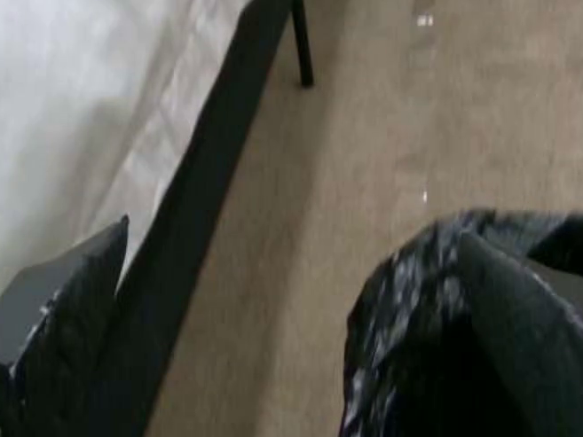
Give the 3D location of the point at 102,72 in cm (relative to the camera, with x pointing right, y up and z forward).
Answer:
(-8.3, 4.8, 18.6)

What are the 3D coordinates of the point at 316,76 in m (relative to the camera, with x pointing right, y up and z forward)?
(0.046, 0.208, 0.865)

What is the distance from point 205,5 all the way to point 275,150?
46.9 cm

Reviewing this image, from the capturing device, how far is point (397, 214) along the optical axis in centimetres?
63.2

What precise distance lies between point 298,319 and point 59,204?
0.42m

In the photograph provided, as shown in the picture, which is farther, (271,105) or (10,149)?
(271,105)

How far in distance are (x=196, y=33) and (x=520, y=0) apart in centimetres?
79.8

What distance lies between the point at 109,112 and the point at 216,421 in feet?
1.24

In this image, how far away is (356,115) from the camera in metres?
0.77

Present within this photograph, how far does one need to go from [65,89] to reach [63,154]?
0.02 metres

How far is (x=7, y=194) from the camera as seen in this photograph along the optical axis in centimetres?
14.6

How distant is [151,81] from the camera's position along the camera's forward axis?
0.23 meters

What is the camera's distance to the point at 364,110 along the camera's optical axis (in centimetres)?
78.0

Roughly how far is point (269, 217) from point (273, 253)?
5.8 cm

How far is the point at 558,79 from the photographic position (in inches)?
28.73

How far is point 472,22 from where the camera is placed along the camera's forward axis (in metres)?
0.86

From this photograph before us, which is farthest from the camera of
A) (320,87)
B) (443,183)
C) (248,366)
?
(320,87)

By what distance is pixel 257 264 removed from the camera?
0.63 metres

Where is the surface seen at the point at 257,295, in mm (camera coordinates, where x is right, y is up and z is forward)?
(-48, -80, 595)

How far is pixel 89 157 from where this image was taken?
184 mm

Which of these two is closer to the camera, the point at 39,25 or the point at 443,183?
the point at 39,25

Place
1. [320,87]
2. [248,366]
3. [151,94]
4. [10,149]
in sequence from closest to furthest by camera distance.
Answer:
[10,149]
[151,94]
[248,366]
[320,87]

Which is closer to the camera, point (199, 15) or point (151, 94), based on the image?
point (151, 94)
